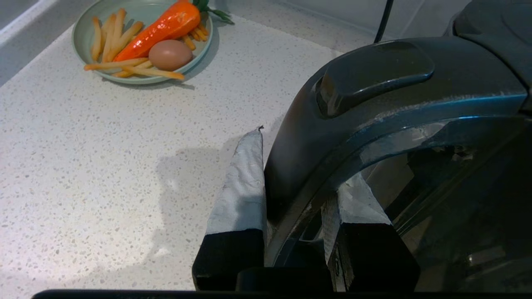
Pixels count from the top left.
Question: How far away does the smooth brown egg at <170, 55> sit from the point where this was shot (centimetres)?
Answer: 37.4

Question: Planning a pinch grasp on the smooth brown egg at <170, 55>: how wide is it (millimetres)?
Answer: 54

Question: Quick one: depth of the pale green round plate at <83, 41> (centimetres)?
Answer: 39.7

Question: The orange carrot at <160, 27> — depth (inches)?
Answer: 15.4

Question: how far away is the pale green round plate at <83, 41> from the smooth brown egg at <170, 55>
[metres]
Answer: 0.145

